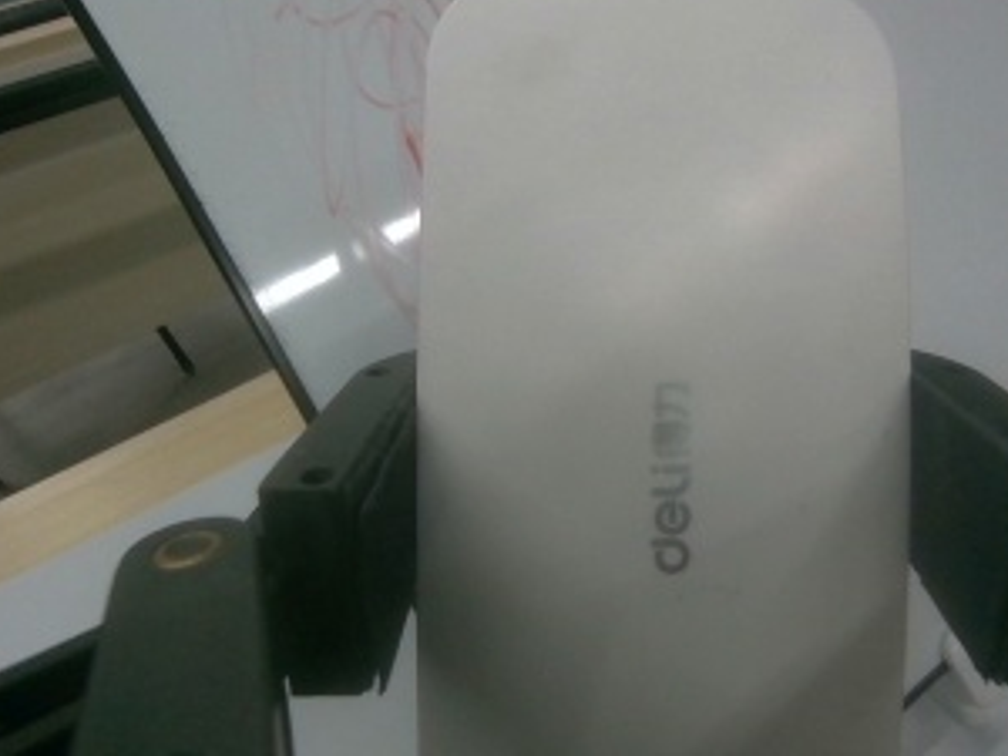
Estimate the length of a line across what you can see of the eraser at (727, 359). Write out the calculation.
True size ≈ 6.1 cm
Edge pixels: (421, 359), (908, 359)
Size in the image = 908 - 421 = 487 px
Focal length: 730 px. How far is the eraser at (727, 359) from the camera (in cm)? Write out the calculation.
Depth = focal length · true size / size in the image = 730 · 6.1 / 487 = 9.1 cm
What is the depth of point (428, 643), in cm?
8.8
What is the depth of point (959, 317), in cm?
22.2
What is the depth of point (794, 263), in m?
0.092
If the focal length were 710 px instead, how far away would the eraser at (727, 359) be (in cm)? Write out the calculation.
Depth = focal length · true size / size in the image = 710 · 6.1 / 487 = 8.9 cm
